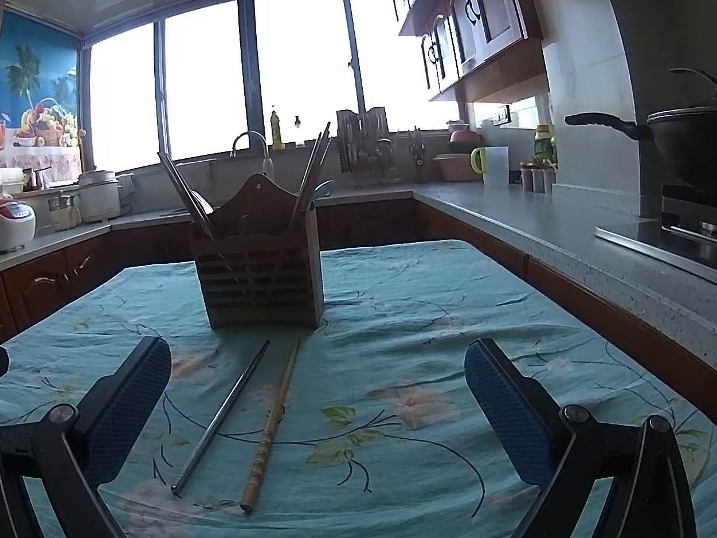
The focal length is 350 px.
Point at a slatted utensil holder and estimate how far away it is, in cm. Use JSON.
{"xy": [258, 276], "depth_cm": 40.5}
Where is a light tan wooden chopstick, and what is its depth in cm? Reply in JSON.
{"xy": [249, 498], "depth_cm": 16.3}
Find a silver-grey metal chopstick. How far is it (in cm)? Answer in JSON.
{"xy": [208, 436], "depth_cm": 22.3}
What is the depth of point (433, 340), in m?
0.33
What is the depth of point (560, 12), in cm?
59.3
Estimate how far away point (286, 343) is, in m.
0.37
